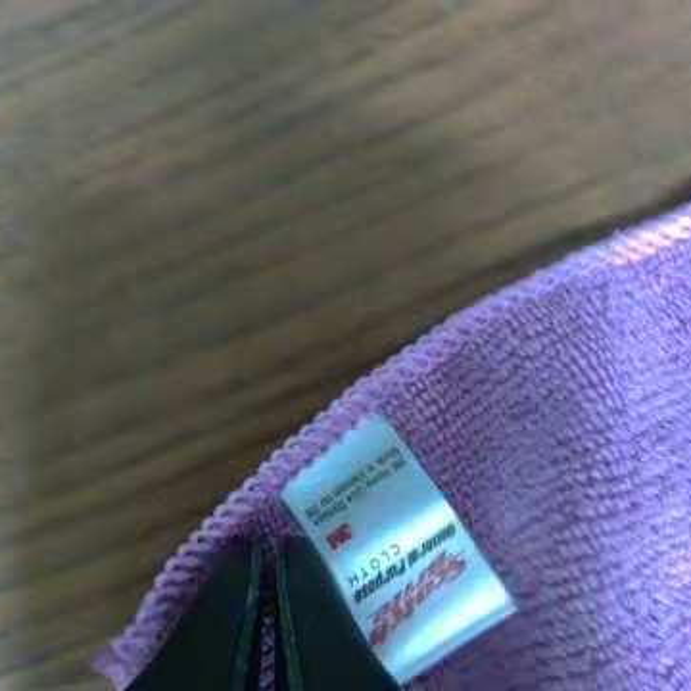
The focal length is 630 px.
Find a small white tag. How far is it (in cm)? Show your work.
Pixel: (419, 584)
Endpoints: (329, 452), (456, 646)
Size in the image = √((456 - 329)² + (646 - 452)²) = 232 px
True size ≈ 3.4 cm
Distance = focal length · true size / size in the image = 630 · 3.4 / 232 = 9.2 cm
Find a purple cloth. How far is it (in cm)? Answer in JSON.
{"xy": [628, 409], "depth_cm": 9.5}
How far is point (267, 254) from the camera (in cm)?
10.1
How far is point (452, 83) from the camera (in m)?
0.101
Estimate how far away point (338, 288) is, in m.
0.101
